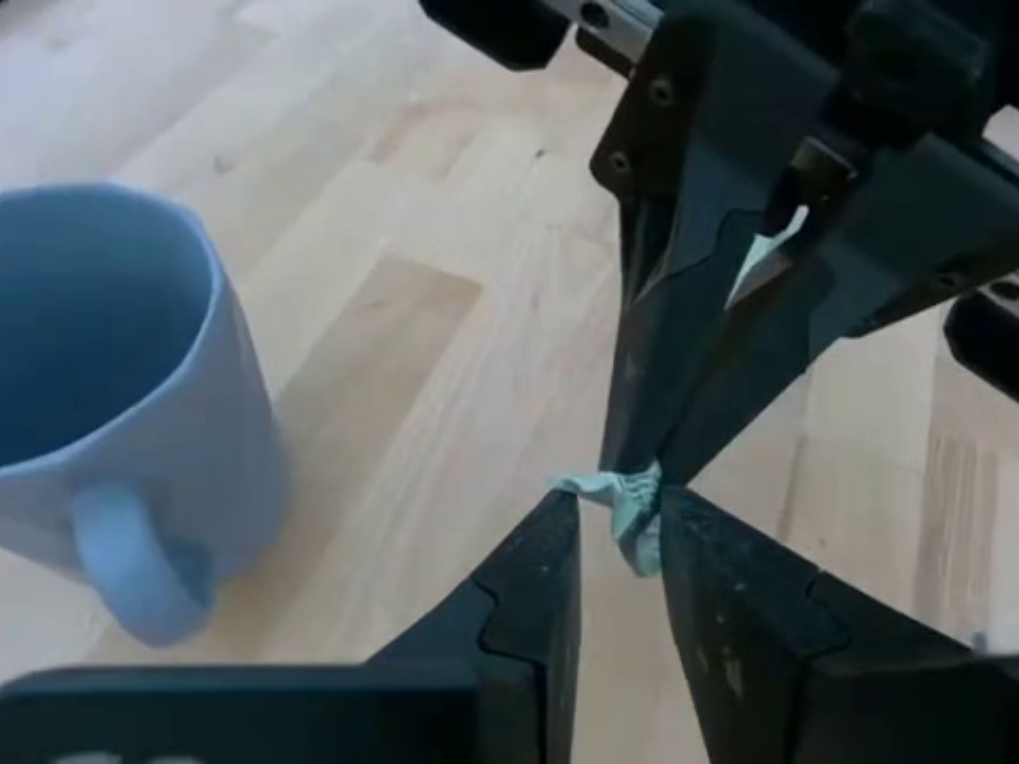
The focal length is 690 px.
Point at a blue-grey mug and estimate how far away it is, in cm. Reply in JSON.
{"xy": [100, 497], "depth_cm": 14.1}
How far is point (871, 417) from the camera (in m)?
0.27
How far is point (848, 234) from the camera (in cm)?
11.9
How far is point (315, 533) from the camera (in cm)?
22.9
